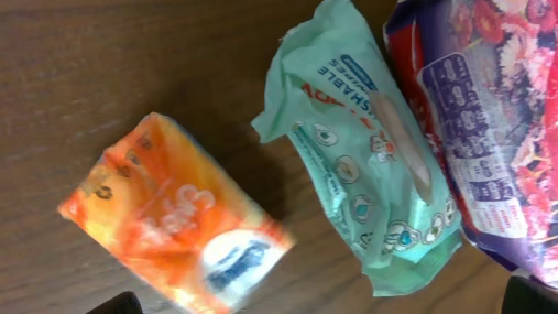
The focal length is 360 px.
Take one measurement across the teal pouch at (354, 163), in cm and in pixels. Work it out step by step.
Actual size ≈ 11.5 cm
Edge pixels: (288, 32), (418, 289)
Apparent size = sqrt((418 - 288)^2 + (289 - 32)^2) = 288 px
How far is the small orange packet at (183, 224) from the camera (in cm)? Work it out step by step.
Actual size ≈ 7.5 cm
Edge pixels: (103, 155), (255, 286)
Apparent size = sqrt((255 - 103)^2 + (286 - 155)^2) = 201 px
Distance = focal length * actual size / apparent size = 360 * 7.5 / 201 = 13.4 cm
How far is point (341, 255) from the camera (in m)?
0.177
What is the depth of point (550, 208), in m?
0.132
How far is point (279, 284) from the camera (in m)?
0.172
